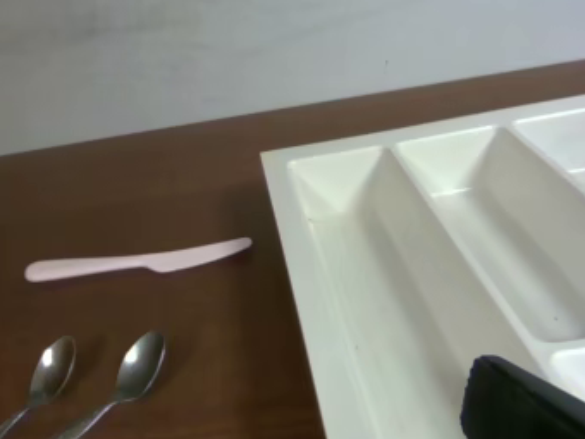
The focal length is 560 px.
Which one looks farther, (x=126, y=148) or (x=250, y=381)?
(x=126, y=148)

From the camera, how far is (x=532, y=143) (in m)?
0.398

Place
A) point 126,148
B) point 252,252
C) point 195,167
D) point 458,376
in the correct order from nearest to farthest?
point 458,376 → point 252,252 → point 195,167 → point 126,148

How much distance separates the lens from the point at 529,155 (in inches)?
15.46

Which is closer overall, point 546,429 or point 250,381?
point 546,429

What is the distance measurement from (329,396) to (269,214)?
22.0 centimetres

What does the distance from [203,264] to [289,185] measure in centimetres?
8.4

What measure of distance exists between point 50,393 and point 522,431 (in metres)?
0.291

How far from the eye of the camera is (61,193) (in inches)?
20.25

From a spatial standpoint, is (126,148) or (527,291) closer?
(527,291)

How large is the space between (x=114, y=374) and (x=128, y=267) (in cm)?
10.2

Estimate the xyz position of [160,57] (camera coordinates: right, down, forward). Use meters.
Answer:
(-0.141, -0.173, 0.576)

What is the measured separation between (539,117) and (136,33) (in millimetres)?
382

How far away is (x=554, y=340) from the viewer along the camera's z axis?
31.9cm

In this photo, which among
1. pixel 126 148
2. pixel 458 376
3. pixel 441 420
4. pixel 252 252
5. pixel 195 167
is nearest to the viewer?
pixel 441 420

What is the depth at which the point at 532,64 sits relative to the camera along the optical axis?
0.629m

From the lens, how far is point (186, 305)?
36.5 centimetres

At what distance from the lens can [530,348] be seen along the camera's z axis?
25.4 centimetres

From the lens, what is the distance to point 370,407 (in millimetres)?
296

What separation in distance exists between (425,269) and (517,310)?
53mm

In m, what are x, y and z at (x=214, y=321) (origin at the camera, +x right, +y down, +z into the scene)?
(-0.050, 0.063, 0.350)

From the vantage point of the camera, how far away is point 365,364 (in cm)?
31.8

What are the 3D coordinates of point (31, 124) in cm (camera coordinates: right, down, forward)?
(-29.8, -10.8, 59.8)
